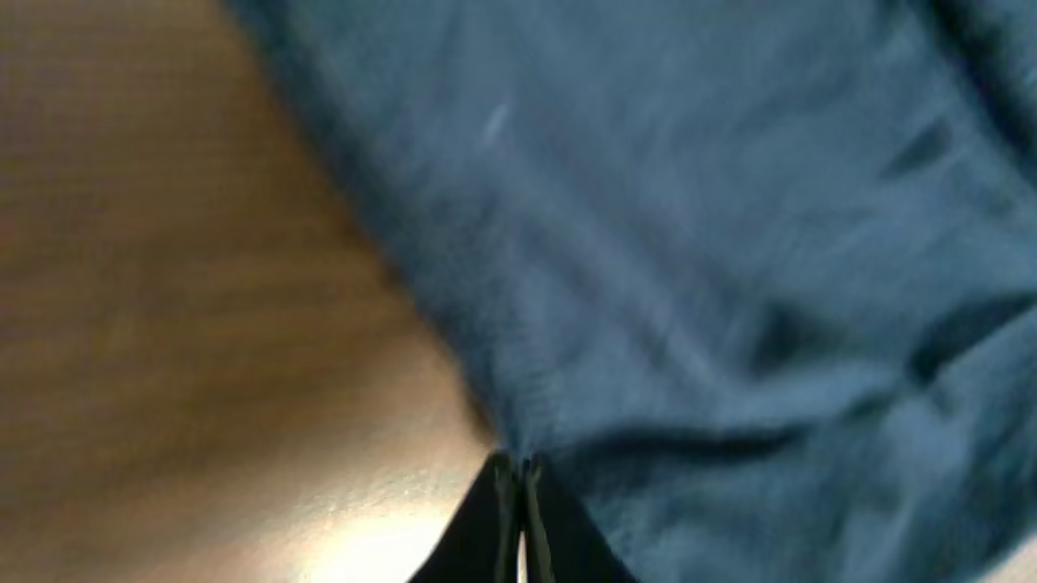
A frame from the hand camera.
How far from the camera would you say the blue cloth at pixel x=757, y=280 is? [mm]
171
